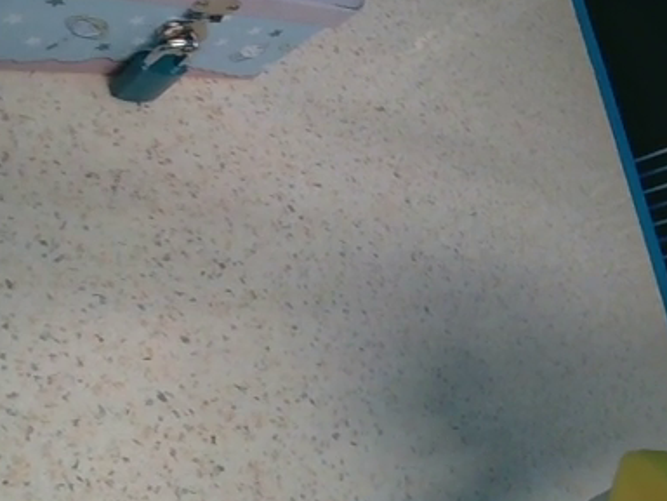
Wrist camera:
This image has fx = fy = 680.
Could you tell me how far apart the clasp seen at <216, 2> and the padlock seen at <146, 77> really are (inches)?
2 in
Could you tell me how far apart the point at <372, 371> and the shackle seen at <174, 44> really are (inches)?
8 in
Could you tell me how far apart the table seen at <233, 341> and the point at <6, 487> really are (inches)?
4 in
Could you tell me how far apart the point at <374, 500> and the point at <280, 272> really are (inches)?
5 in
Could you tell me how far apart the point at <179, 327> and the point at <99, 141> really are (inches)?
3 in
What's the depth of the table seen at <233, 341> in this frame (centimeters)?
30 cm
